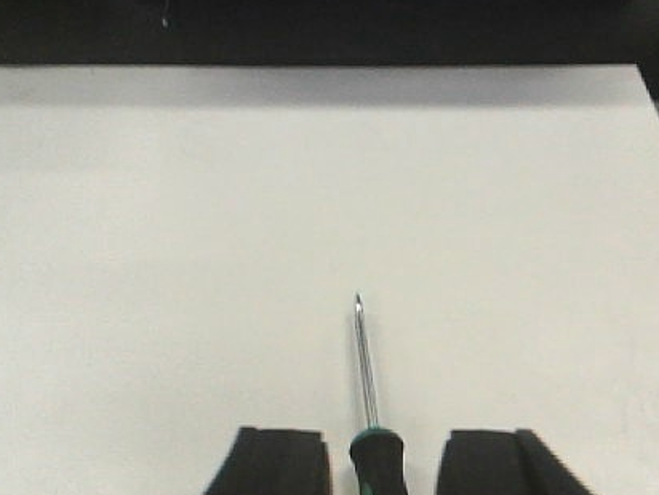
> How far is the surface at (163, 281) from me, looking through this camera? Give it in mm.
491
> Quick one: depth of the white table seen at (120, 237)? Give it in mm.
524
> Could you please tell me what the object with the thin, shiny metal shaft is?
A screwdriver.
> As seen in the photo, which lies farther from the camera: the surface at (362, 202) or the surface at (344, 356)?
surface at (362, 202)
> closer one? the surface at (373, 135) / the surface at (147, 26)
surface at (373, 135)
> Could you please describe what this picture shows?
A screwdriver with a dark handle and a shiny metal shaft lies on a plain white surface, with two dark gripper fingers at the bottom edge and a black area along the top.
